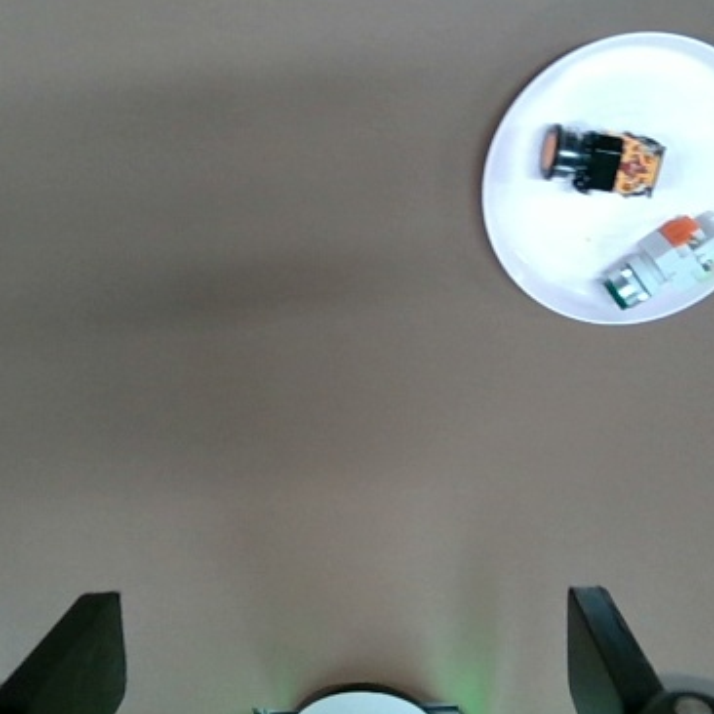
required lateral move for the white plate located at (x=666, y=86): right
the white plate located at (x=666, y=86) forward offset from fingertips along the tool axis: 0.314 m
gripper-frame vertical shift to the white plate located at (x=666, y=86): up 0.172 m
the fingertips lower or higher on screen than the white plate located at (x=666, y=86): lower
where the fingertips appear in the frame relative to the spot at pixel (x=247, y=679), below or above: above
